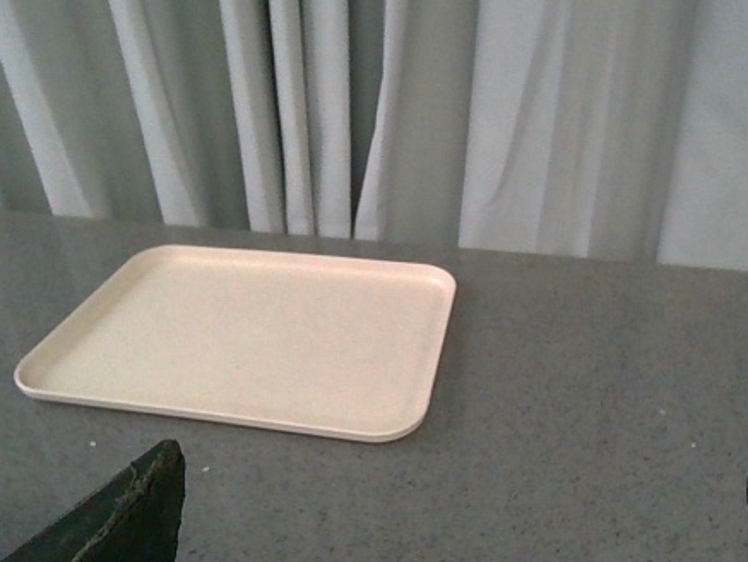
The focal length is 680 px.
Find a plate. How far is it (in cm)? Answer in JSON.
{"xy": [250, 336], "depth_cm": 55.3}
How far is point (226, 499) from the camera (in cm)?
41.0
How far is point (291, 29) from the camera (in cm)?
58.4
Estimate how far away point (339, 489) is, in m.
0.416
